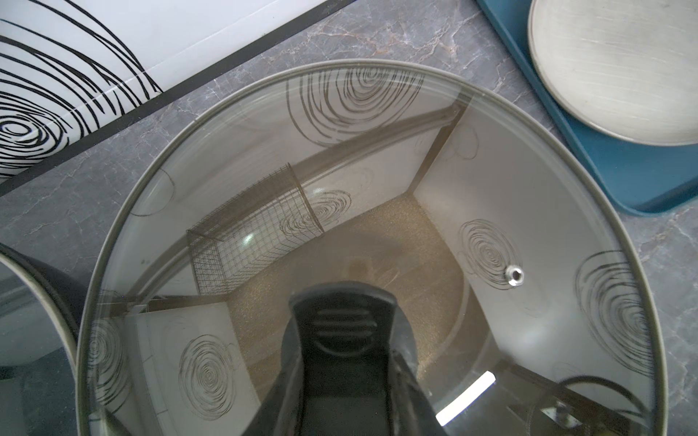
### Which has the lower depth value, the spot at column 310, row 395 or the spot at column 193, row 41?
the spot at column 310, row 395

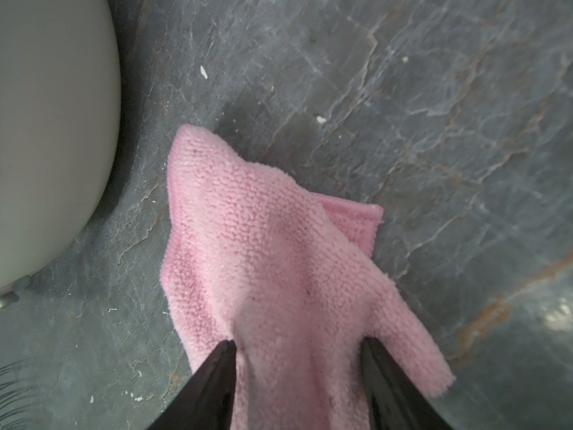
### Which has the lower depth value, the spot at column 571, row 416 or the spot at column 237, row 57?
the spot at column 571, row 416

